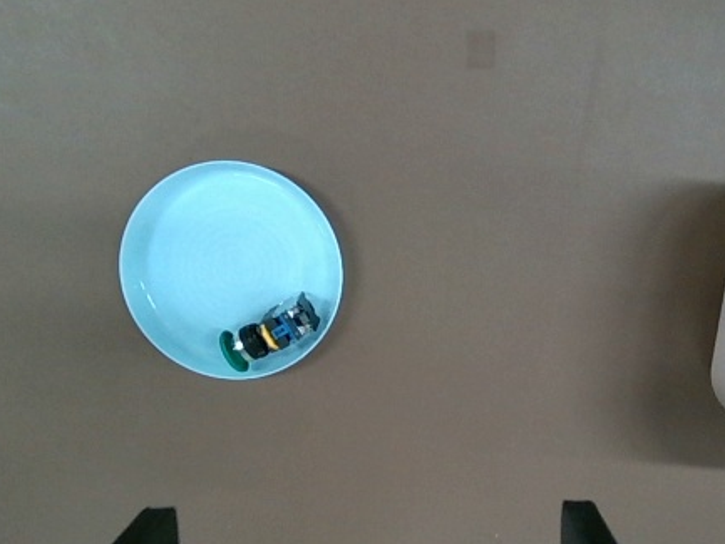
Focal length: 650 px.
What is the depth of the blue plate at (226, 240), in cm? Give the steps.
Actual size ≈ 18.4 cm
Edges: (151, 190), (310, 350)
Apparent size = √((310 − 151)² + (350 − 190)²) = 226 px
Depth = focal length × actual size / apparent size = 650 × 18.4 / 226 = 52.9 cm
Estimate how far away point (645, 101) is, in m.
0.52
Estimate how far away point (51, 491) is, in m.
0.59
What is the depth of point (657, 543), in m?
0.60
